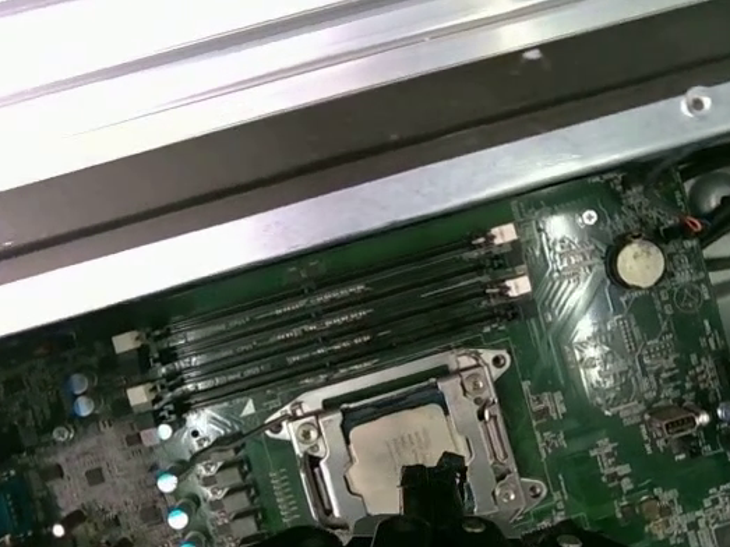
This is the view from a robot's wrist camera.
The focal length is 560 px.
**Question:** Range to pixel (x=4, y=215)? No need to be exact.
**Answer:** roughly 0.08 metres

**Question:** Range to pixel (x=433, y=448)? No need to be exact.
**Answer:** roughly 0.22 metres

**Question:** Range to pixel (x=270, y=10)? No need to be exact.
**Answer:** roughly 0.24 metres

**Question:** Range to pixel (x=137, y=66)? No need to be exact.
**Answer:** roughly 0.24 metres

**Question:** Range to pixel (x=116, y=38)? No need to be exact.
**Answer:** roughly 0.24 metres

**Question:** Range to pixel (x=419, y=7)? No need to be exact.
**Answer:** roughly 0.24 metres

